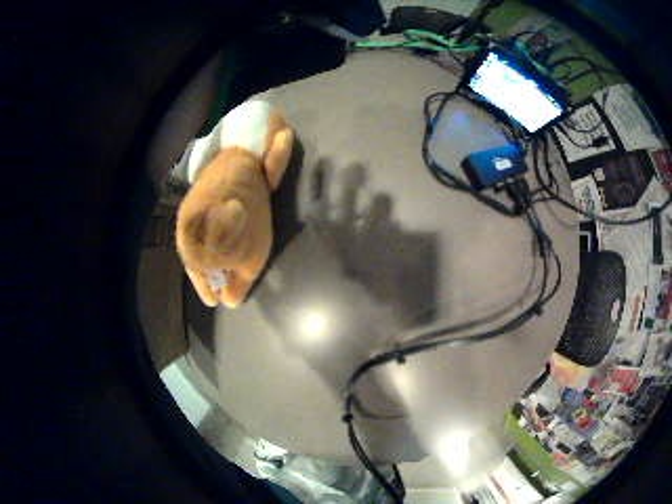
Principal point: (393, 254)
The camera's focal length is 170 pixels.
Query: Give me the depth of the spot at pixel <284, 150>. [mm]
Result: About 100 mm.
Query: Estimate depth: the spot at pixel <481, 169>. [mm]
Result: About 137 mm.
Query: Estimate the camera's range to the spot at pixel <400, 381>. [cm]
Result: About 14.4 cm.
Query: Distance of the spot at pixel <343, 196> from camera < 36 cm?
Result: Yep.
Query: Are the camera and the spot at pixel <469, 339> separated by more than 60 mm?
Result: Yep.
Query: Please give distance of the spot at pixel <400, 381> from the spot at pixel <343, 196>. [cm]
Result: About 18.9 cm.
